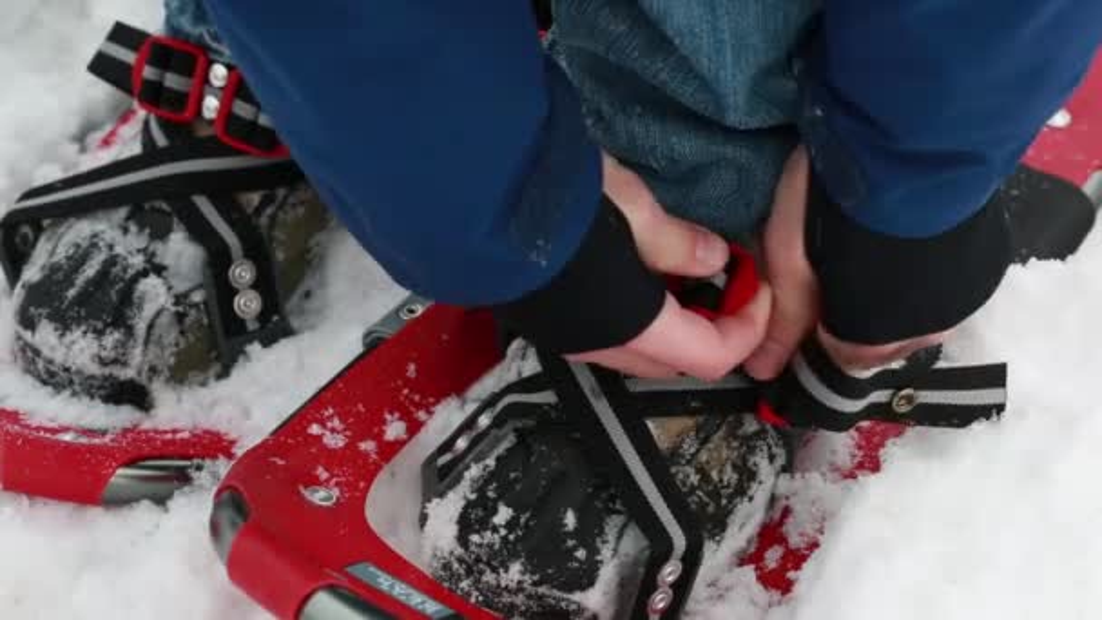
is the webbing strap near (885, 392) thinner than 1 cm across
No
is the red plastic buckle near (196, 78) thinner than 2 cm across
No
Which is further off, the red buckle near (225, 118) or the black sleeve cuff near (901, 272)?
The red buckle
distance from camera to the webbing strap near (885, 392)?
82.0 cm
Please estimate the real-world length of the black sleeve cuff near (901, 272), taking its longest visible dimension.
7.6 cm
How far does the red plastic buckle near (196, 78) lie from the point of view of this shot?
94.2 cm
